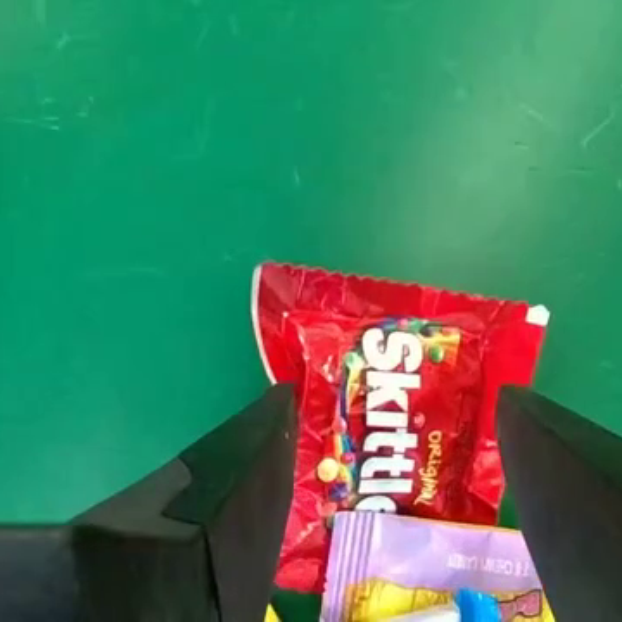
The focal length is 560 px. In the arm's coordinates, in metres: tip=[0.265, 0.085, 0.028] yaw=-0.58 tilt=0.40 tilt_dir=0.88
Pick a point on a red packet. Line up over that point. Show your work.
Red packet: at (396, 353)
Going straight down, the gripper lands at: (393, 402)
Gap right in the image: about 0.001 m
Gap up in the image: about 0.011 m
Image right, in the arm's axes = (cos(yaw), sin(yaw)) = (cos(-0.58), sin(-0.58)) = (0.836, -0.548)
Image up, in the arm's axes = (-sin(yaw), cos(yaw)) = (0.548, 0.836)
Move = gap right * image right + gap up * image up = 0.001 * (0.836, -0.548) + 0.011 * (0.548, 0.836) = (0.007, 0.009) m
Target = tip + move = (0.265, 0.085) + (0.007, 0.009) = (0.272, 0.094) m
Length of the move = sqrt(0.007^2 + 0.009^2) = 0.011 m
Lined up to begin with (within 0.02 m)? 0.011 < 0.02, so yes
